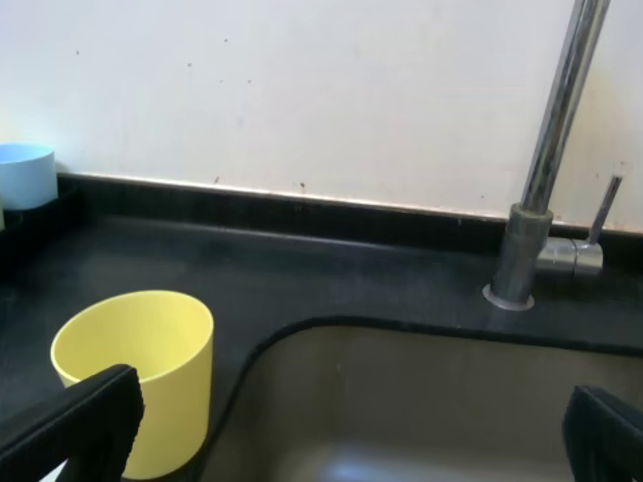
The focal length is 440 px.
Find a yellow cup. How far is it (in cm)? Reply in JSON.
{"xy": [145, 330], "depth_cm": 26.0}
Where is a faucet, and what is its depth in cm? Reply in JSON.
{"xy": [535, 253], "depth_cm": 38.0}
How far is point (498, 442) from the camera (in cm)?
30.2
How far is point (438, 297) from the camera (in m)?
0.409
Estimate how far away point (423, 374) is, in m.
0.339
